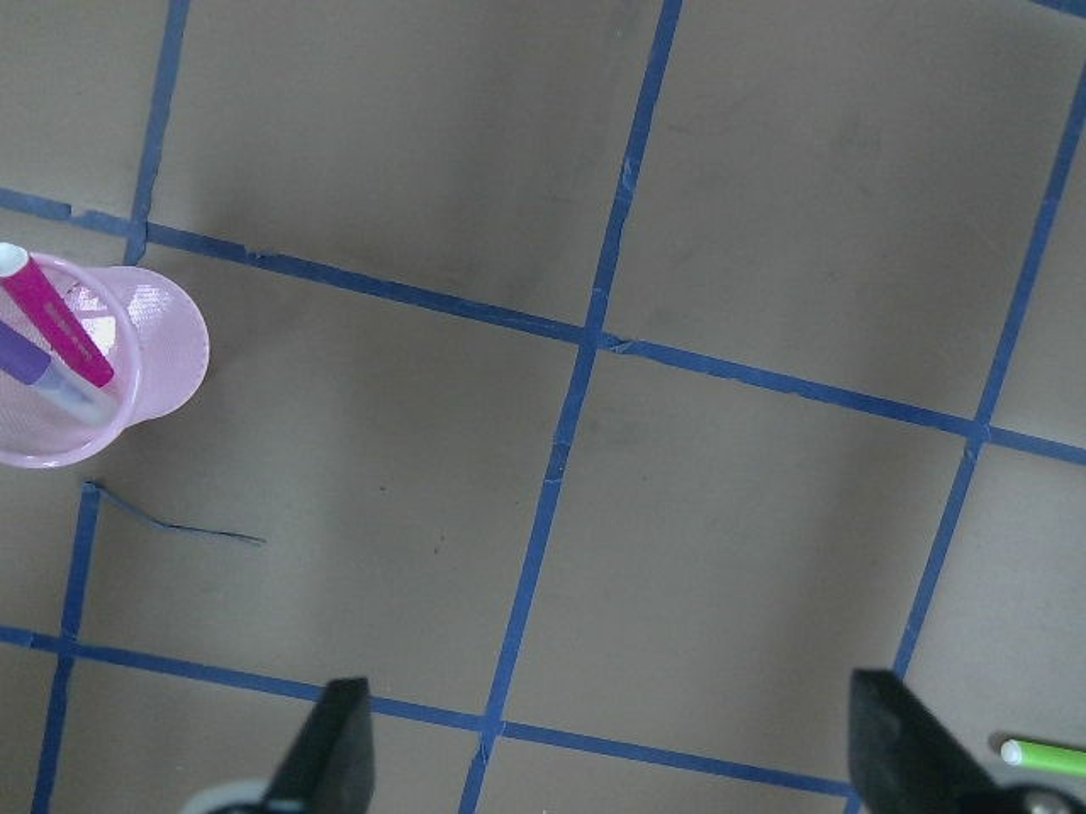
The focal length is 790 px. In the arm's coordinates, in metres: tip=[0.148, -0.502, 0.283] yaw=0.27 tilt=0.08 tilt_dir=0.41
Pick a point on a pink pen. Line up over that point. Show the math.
Pink pen: at (24, 280)
Going straight down, the gripper lands at: (530, 458)
Gap right in the image: about -0.202 m
Gap up in the image: about 0.096 m
Image right, in the arm's axes = (cos(yaw), sin(yaw)) = (cos(0.27), sin(0.27)) = (0.964, 0.267)
Image up, in the arm's axes = (-sin(yaw), cos(yaw)) = (-0.267, 0.964)
Move = gap right * image right + gap up * image up = -0.202 * (0.964, 0.267) + 0.096 * (-0.267, 0.964) = (-0.220, 0.039) m
Goal = tip + move = (0.148, -0.502) + (-0.220, 0.039) = (-0.072, -0.463) m
Distance to move = sqrt((-0.220)^2 + 0.039^2) = 0.223 m
Lined up to begin with (within 0.02 m)? 0.223 >= 0.02, so no
